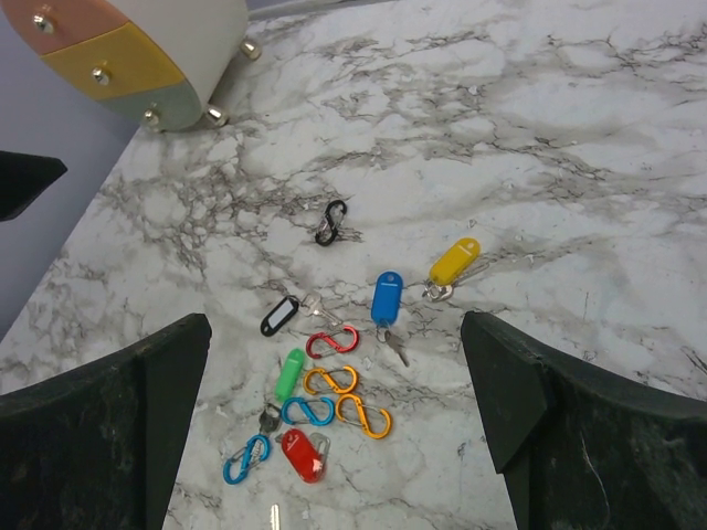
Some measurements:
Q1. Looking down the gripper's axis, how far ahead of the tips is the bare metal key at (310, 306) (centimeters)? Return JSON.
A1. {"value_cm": 15.1}

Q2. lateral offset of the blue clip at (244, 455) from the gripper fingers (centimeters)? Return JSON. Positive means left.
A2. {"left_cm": 8.7}

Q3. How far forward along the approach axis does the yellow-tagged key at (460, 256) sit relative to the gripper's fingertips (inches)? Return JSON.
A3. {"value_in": 5.9}

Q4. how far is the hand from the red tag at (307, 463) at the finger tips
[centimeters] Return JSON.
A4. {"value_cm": 23.5}

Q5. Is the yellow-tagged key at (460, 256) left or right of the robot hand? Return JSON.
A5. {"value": "right"}

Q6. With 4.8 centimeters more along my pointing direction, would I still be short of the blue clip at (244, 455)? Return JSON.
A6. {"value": false}

